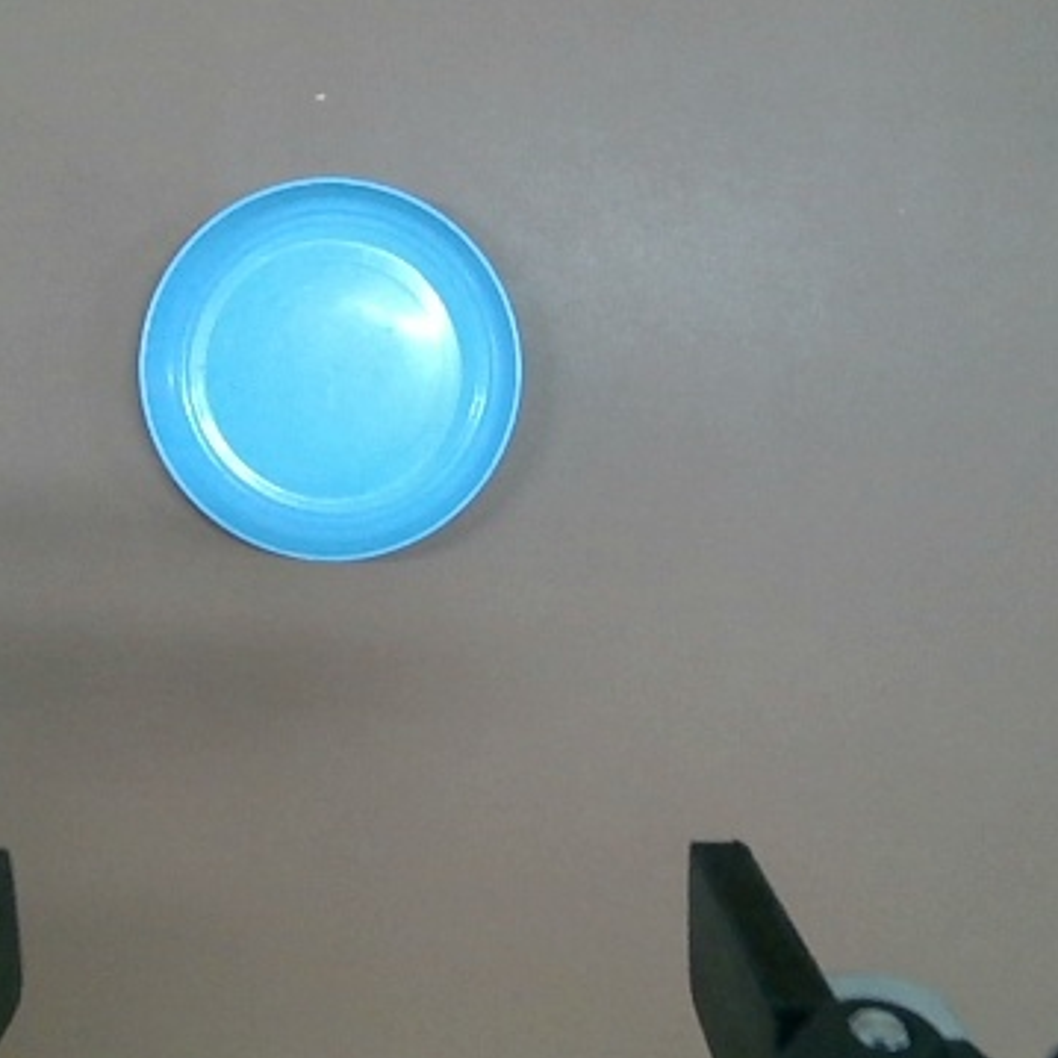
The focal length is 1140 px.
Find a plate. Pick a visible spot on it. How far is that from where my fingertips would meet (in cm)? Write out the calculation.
Where the fingertips would meet: pixel (353, 864), depth ≈ 16.4 cm
Plate: pixel (334, 334), depth ≈ 60.0 cm
Ahead = object depth - fingertip depth = 60.0 - 16.4 = 43.6 cm
Right of the fingertips ≈ -3.9 cm
Down from the fingertips ≈ -12.0 cm
Distance = sqrt(ahead^2 + right^2 + down^2) = sqrt(43.6^2 + (-3.9)^2 + (-12.0)^2) = 45.4 cm
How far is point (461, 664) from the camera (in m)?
0.620
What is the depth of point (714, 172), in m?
0.601
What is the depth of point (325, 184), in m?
0.583
